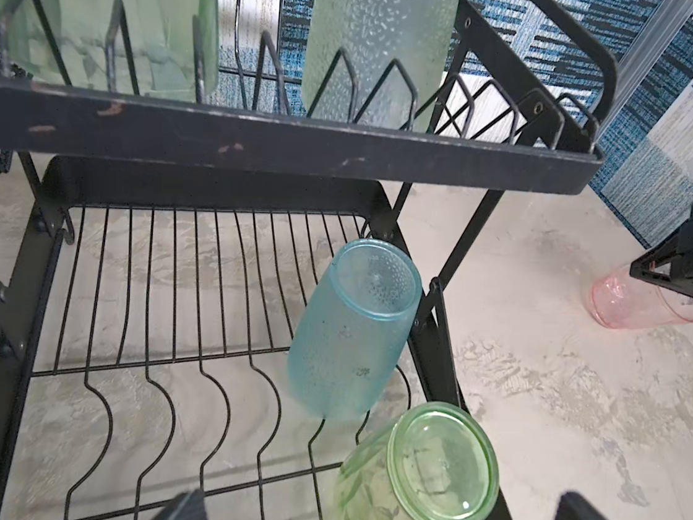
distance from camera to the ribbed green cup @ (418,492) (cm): 20.4
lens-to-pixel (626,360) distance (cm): 45.6
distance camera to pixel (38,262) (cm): 31.3
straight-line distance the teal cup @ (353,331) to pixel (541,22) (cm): 53.7
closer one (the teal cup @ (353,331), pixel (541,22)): teal cup @ (353,331)
